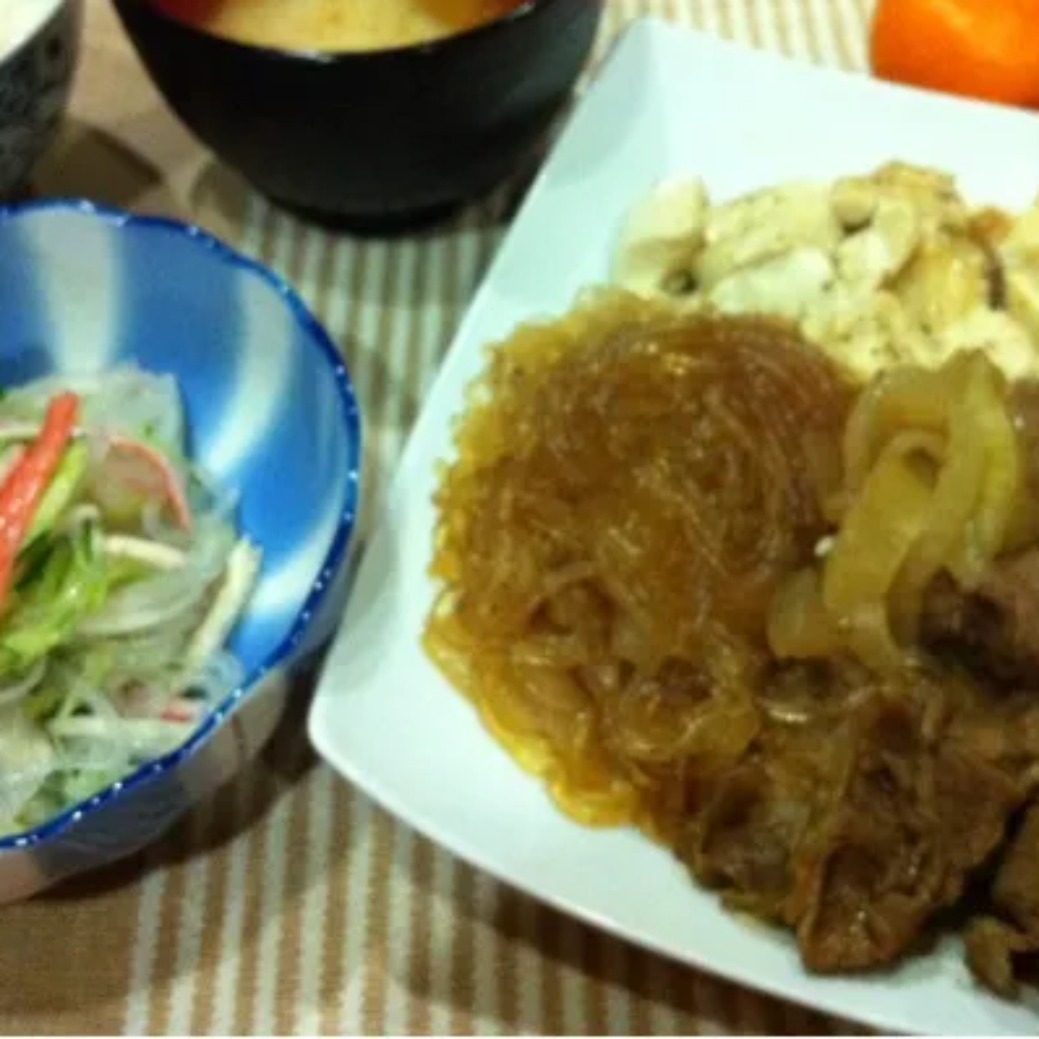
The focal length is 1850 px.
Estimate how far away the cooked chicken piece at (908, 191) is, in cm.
41.2
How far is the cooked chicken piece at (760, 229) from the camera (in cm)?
41.0
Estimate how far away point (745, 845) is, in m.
0.329
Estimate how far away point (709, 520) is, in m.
0.360
